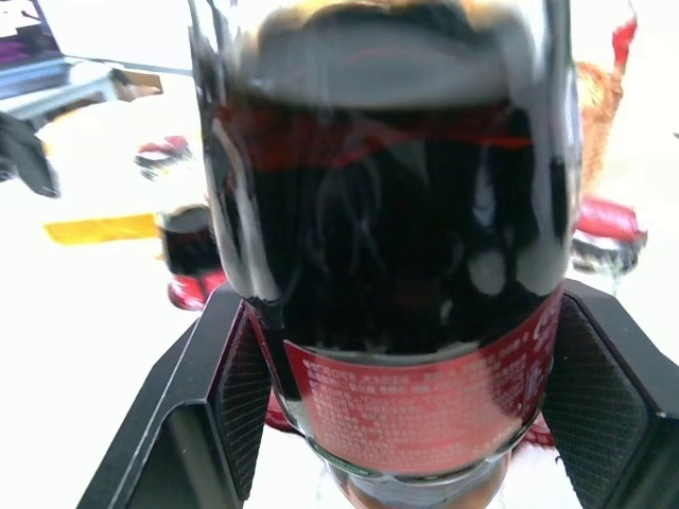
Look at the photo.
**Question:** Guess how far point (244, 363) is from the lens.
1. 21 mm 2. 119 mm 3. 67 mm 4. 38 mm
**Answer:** 3

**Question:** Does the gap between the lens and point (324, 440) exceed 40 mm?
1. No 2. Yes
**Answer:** 2

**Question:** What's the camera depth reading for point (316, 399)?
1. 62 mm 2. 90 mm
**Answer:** 1

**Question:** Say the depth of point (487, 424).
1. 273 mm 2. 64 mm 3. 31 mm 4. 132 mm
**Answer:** 2

